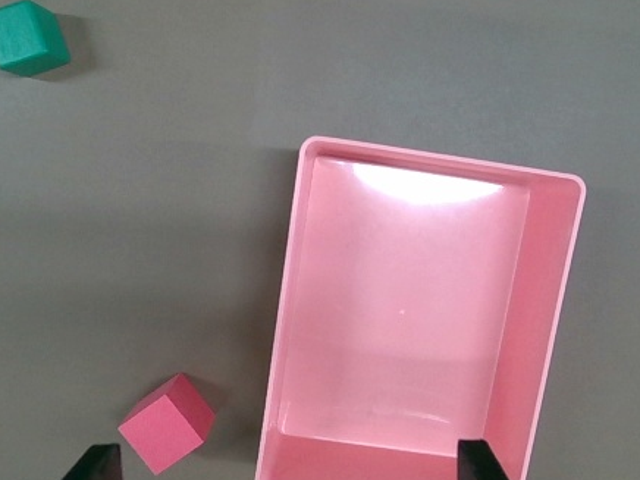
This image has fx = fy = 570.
Could you tell me how far apart pixel [37, 173] and pixel [245, 436] really are, in centimetres?
The vector from pixel [37, 173] to pixel [245, 436] has a length of 34.5 cm.
Can you measure pixel [106, 262] to pixel [627, 276], in centimetres?
The distance from pixel [106, 262] to pixel [627, 276] is 53.4 cm.
how far away is pixel [361, 176] from pixel [601, 229]
Give it in centimetres.
Between pixel [601, 229] and pixel [361, 176], the distance is 24.9 cm.
Please report the distance between the lens and pixel [106, 262]. Give it in centimetres.
The z-distance from the camera to pixel [106, 262] is 58.2 cm.
